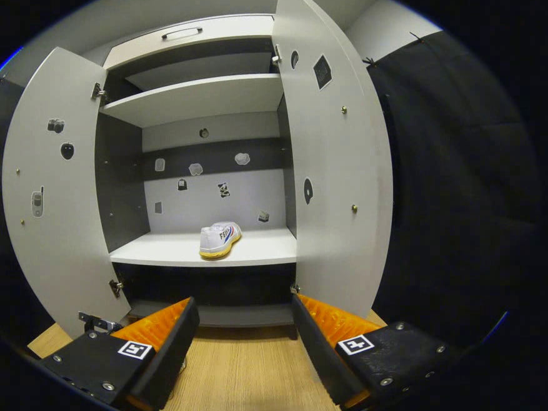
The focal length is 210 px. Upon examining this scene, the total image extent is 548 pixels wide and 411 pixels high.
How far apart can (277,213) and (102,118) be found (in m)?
0.662

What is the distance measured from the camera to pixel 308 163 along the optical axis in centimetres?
29.8

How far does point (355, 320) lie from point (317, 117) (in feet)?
0.795

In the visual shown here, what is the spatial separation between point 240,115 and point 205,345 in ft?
2.849

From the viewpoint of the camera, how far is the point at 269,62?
1.663 feet

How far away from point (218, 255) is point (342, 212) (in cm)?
30.3

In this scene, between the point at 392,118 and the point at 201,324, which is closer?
the point at 201,324

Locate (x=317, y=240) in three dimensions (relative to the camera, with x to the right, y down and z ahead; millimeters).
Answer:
(65, 56, 281)

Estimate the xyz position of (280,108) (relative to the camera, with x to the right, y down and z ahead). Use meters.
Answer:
(0.031, -0.343, 0.556)

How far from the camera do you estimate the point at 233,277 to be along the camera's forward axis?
26.42 inches

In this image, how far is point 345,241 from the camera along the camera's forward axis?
198 mm

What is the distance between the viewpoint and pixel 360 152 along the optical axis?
151mm

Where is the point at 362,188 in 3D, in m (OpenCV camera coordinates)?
(0.076, -0.016, 0.159)

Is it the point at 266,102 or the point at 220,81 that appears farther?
the point at 266,102

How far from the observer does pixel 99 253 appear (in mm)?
331

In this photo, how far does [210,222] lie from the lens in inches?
26.36

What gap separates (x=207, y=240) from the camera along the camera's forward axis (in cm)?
40.4

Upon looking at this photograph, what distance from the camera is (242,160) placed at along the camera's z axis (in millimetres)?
651

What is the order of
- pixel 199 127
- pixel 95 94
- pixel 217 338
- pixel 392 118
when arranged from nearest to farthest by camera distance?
pixel 95 94 < pixel 217 338 < pixel 199 127 < pixel 392 118

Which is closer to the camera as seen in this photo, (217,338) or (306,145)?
(306,145)

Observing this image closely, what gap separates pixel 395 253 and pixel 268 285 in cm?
77.7

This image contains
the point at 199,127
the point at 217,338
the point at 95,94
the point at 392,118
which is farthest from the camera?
the point at 392,118

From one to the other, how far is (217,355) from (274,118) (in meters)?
0.884
